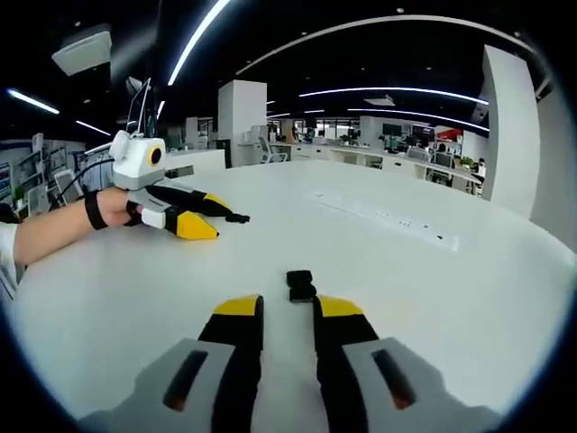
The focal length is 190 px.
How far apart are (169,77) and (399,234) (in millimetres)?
4737

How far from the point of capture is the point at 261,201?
1.087ft

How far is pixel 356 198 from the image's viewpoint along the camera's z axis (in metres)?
0.350

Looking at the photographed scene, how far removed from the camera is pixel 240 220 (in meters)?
0.247

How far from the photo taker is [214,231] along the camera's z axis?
0.669 ft

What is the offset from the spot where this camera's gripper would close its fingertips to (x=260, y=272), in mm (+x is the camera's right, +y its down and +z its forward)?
(-35, -7, 25)

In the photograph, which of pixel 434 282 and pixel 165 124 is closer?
pixel 434 282

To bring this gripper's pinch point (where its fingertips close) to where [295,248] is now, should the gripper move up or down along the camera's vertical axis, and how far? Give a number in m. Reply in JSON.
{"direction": "up", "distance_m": 0.022}

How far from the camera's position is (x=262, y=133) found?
139.42 inches

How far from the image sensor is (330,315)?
83 millimetres

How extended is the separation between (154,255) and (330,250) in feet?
0.614

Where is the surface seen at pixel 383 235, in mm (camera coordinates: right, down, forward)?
(116, 25, 209)

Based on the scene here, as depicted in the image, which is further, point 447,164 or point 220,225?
point 447,164

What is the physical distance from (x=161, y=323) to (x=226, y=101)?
16.858 ft

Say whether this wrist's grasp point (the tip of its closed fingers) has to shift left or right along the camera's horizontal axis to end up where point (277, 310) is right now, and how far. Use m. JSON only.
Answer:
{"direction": "left", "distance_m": 0.019}

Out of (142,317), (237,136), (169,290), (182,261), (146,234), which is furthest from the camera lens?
(237,136)

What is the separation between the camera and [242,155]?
4369 mm

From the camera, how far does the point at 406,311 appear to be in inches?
4.05

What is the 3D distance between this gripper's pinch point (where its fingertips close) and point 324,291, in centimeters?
1.6

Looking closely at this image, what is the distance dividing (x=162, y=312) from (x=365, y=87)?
194.80 inches

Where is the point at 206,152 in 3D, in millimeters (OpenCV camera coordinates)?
(-871, -661, 1800)

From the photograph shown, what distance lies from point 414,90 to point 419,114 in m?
0.937

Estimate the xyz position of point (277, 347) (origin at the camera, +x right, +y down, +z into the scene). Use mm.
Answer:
(-6, 75, 88)

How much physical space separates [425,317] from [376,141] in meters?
5.084

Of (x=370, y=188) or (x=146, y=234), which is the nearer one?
(x=146, y=234)

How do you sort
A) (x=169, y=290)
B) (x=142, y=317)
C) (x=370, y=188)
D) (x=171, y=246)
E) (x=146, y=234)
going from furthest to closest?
(x=370, y=188) > (x=146, y=234) > (x=171, y=246) > (x=169, y=290) > (x=142, y=317)

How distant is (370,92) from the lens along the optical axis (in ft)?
12.166
